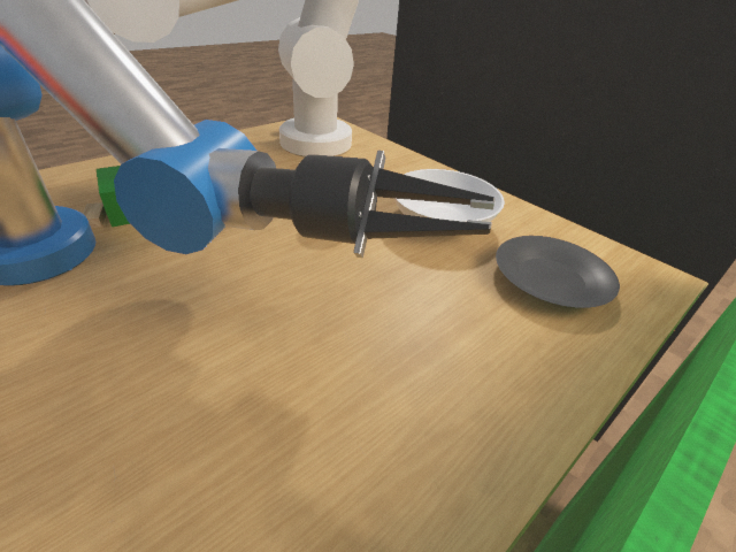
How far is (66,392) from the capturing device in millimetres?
351

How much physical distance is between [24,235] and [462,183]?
56.4 cm

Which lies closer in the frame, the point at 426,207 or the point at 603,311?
the point at 603,311

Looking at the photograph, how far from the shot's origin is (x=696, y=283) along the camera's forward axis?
532 millimetres

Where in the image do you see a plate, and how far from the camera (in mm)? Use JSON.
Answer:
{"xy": [558, 271], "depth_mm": 526}

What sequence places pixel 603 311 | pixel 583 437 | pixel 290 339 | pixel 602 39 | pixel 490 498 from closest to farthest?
pixel 490 498
pixel 583 437
pixel 290 339
pixel 603 311
pixel 602 39

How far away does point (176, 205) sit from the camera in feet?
1.16

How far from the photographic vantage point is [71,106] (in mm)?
331

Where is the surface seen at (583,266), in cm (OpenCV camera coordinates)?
(27.6, -1.3, 52.9)

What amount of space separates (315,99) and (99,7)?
1.068 feet

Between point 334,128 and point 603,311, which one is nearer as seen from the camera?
point 603,311

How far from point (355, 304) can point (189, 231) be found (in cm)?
18.7

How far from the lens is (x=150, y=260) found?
500mm

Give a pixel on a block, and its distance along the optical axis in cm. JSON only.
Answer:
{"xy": [94, 214], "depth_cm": 54.7}

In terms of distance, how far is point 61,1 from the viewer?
308mm

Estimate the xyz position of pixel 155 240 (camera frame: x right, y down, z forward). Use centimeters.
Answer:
(-19.7, -3.3, 38.4)

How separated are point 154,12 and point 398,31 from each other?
0.65 metres

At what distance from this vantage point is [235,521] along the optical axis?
281 mm

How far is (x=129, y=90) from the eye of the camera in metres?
0.33
